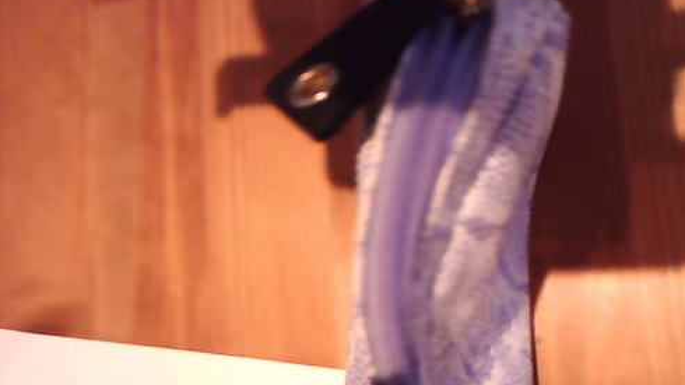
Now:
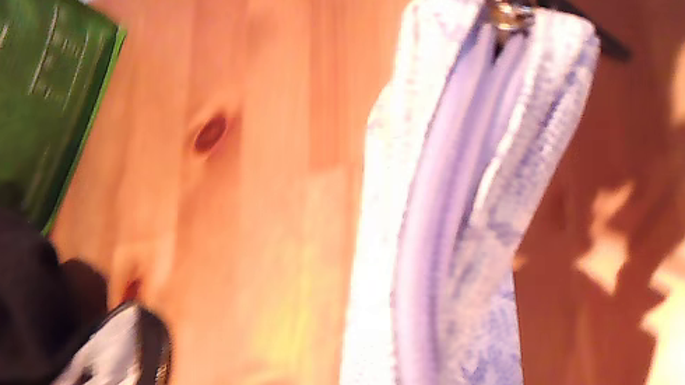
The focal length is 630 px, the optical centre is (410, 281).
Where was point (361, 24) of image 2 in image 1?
out of view
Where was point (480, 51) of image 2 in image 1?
moved
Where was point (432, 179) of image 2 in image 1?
moved
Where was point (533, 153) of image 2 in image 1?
moved
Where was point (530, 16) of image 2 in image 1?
moved
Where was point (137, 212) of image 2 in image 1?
out of view
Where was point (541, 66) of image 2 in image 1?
moved
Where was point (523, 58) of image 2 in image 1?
moved
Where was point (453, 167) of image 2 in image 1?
moved
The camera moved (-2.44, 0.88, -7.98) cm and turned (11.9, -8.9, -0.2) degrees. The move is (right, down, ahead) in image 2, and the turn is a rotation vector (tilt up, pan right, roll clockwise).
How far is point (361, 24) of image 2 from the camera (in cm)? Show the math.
Same point in image 1: out of view, so can't triangulate
Estimated depth ≈ 37.6 cm
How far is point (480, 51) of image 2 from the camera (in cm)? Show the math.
Same point in image 1: it moved, so can't triangulate
Estimated depth ≈ 10.4 cm
